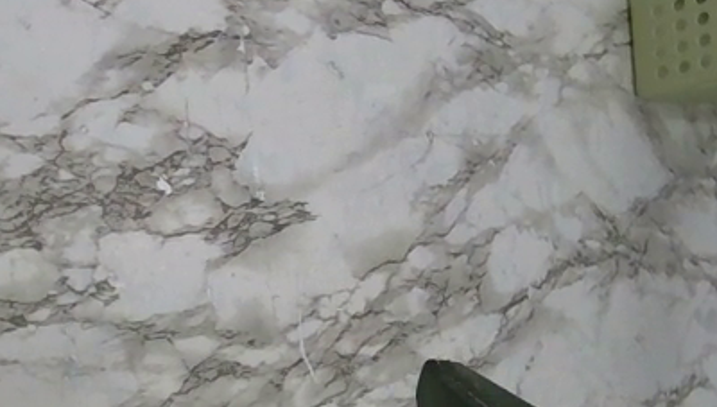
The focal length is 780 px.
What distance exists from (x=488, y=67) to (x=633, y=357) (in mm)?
254

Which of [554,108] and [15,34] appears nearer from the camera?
[15,34]

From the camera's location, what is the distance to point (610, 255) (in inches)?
23.88

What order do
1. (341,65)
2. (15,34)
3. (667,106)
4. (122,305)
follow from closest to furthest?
(15,34), (122,305), (341,65), (667,106)

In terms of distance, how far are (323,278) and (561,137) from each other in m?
0.24

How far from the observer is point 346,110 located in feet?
1.46

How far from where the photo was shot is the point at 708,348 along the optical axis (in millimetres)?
694

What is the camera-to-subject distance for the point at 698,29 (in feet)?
1.98

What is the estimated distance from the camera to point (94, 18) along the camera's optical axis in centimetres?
34.6

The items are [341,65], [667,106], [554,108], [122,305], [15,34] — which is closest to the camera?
[15,34]

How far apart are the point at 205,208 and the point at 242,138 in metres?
0.04

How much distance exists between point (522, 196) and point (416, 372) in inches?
5.84

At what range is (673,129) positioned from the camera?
0.68 meters

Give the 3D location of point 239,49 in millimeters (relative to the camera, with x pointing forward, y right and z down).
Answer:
(398, -62, -78)

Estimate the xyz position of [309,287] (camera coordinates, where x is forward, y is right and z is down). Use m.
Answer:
(0.414, -0.027, 0.045)

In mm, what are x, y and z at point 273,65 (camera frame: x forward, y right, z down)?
(411, -46, -71)

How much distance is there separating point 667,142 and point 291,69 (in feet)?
1.23

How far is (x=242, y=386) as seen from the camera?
380mm

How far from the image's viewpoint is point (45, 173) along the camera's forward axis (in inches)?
12.68

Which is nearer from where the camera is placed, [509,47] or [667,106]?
[509,47]

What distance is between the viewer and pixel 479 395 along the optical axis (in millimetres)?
123

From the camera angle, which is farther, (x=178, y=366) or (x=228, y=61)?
(x=228, y=61)

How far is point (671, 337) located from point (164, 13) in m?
0.48
